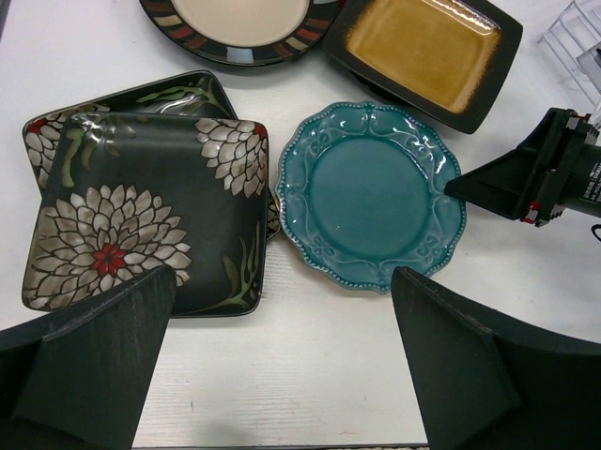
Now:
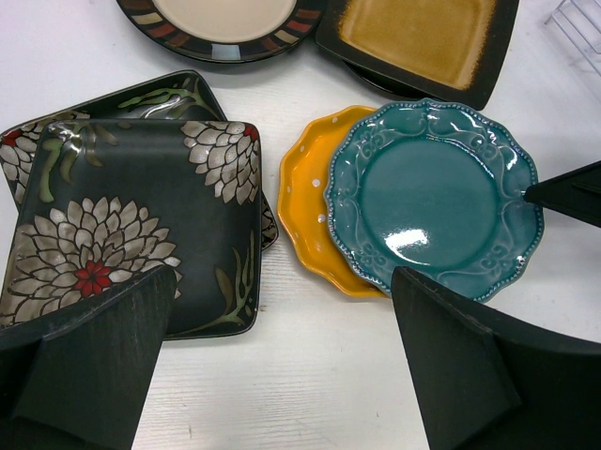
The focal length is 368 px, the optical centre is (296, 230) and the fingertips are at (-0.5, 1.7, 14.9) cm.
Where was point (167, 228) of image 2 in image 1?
[179, 216]
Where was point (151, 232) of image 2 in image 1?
[164, 219]
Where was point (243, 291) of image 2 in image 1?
[248, 276]
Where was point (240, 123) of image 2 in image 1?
[250, 122]
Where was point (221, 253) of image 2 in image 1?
[228, 241]
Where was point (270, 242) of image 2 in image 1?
[274, 233]
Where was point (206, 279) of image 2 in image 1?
[213, 265]
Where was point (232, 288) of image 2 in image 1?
[238, 273]
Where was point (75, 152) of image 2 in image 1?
[95, 142]
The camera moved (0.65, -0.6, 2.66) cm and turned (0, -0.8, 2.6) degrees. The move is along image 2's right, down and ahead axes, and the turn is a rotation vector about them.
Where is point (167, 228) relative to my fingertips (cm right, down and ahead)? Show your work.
In image 1: (179, 216)
Lens distortion: small
Corrected for the turn = (179, 216) rotated by (0, 0.8, -2.6) degrees = (184, 221)
Disparity in x = 184 − 167 = 17 px
Pixels from centre = 184 − 296 = -112 px
Depth = (focal length × move right − pixels from centre × move ahead) ÷ disparity = (368 × 0.65 − (-112) × 2.66) ÷ 17 = (239.2 − (-297.92)) ÷ 17 = 537.12 ÷ 17 = 31.6 cm
Right of the camera = (x − centre x) × depth ÷ focal length = (167 − 296) × 31.6 ÷ 368 = -11.1 cm
Down from the camera = (y − centre y) × depth ÷ focal length = (228 − 230) × 31.6 ÷ 368 = -0.2 cm
Offset = (right, down, depth) − fingertips = (-11.1, -0.2, 31.6) − (-0.5, 1.7, 14.9) = (-10.6, -1.9, 16.7) cm
Is that point where the fingertips would close? no
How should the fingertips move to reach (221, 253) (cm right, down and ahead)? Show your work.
In image 1: (228, 241)
Lens distortion: small
Corrected for the turn = (228, 241) rotated by (0, 0.8, -2.6) degrees = (234, 244)
Disparity in x = 234 − 221 = 13 px
Pixels from centre = 234 − 296 = -62 px
Depth = (focal length × move right − pixels from centre × move ahead) ÷ disparity = (368 × 0.65 − (-62) × 2.66) ÷ 13 = (239.2 − (-164.92)) ÷ 13 = 404.12 ÷ 13 = 31.1 cm
Right of the camera = (x − centre x) × depth ÷ focal length = (221 − 296) × 31.1 ÷ 368 = -6.3 cm
Down from the camera = (y − centre y) × depth ÷ focal length = (253 − 230) × 31.1 ÷ 368 = 1.9 cm
Offset = (right, down, depth) − fingertips = (-6.3, 1.9, 31.1) − (-0.5, 1.7, 14.9) = (-5.8, 0.2, 16.2) cm
Is that point where the fingertips would close? no
